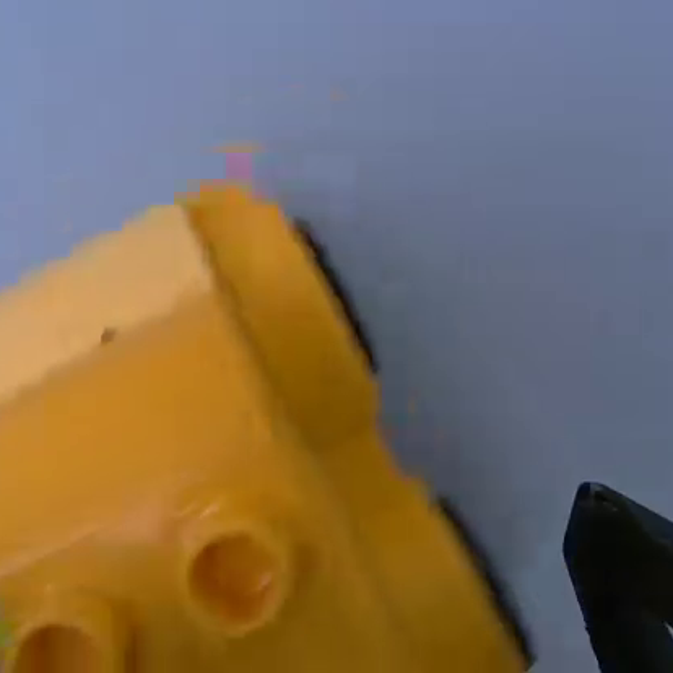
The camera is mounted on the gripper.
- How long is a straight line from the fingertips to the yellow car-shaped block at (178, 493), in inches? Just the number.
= 1.4
